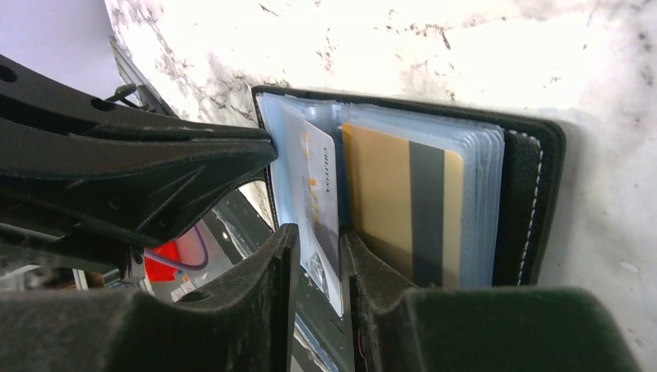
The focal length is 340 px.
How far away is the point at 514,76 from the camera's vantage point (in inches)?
3.14

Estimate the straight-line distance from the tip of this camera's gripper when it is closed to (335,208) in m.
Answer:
0.018

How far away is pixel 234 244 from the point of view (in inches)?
13.13

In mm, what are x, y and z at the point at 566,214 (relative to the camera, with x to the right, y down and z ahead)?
(57, 6, 80)

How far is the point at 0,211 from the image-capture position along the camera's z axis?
11.8 centimetres

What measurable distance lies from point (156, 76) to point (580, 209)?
43.4cm

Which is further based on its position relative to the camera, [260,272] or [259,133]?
[259,133]

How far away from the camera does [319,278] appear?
172mm

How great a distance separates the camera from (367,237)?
13.1 cm

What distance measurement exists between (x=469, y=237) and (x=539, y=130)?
31mm

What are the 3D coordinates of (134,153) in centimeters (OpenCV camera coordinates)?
(-8.4, -1.5, 14.2)

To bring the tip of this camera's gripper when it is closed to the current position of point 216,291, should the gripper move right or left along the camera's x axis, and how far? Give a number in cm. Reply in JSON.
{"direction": "left", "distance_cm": 2.1}

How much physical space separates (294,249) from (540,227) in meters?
0.076

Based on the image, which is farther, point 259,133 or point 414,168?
point 259,133

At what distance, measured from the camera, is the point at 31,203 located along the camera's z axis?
0.413ft

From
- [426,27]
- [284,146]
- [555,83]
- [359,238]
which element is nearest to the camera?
[555,83]

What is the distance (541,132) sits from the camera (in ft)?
0.245

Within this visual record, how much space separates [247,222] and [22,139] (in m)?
0.185

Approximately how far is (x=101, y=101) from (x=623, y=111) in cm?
18.3

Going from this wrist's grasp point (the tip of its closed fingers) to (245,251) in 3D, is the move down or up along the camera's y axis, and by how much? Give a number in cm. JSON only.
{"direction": "down", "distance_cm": 4.1}

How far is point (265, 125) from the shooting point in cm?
18.3

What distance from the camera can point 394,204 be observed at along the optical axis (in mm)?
111

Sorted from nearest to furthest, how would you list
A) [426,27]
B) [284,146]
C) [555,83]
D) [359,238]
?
[555,83] < [426,27] < [359,238] < [284,146]

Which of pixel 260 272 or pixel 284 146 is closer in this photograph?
pixel 260 272

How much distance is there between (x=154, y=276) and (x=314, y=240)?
0.765 metres

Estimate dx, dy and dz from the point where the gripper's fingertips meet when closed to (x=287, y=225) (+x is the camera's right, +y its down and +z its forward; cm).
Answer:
(-1.3, -0.3, -0.9)

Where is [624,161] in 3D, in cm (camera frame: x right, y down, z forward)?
(6.0, -0.5, 6.8)
